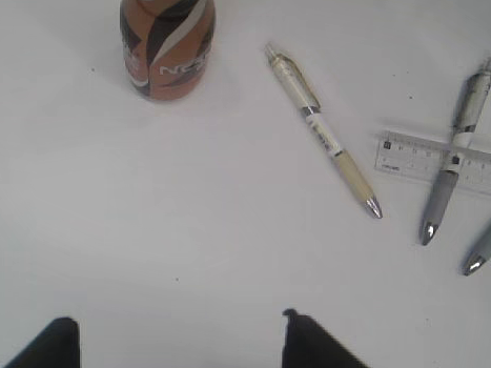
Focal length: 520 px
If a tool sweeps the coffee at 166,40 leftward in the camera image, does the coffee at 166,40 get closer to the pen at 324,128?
No

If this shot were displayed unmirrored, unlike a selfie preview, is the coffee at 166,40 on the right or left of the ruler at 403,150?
Left

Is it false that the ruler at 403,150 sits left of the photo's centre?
Yes

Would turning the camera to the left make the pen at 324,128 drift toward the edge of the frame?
Yes

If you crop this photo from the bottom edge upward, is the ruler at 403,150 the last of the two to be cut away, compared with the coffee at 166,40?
No

